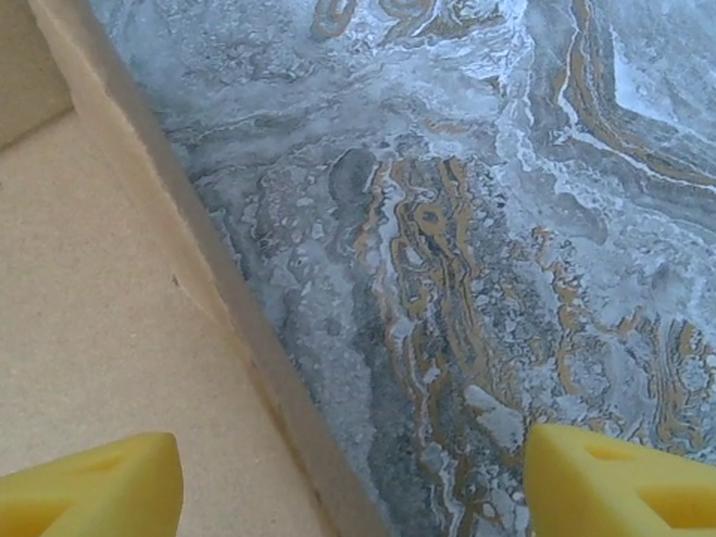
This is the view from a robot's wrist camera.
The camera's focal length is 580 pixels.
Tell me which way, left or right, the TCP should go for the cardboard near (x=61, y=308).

left

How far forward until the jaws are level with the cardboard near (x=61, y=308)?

about 5.4 centimeters

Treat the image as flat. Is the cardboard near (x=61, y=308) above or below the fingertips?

above

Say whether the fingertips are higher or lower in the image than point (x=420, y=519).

higher

